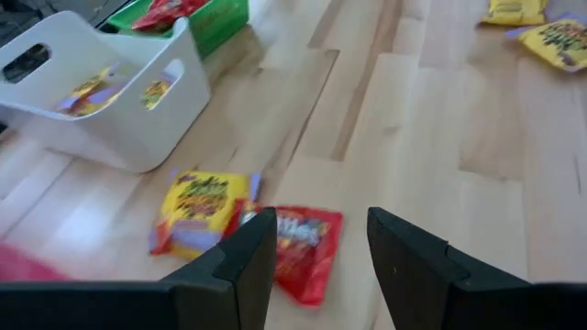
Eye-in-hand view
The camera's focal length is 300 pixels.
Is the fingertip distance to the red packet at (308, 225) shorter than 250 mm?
yes
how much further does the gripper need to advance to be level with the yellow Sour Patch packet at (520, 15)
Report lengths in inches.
9.7 in
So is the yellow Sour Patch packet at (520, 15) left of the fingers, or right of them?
right
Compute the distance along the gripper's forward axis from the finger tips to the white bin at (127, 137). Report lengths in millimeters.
135 mm
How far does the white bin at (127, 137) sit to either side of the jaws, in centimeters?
left 14.7 cm
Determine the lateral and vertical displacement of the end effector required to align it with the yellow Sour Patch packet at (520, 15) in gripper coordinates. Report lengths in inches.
right 8.7 in / up 4.0 in
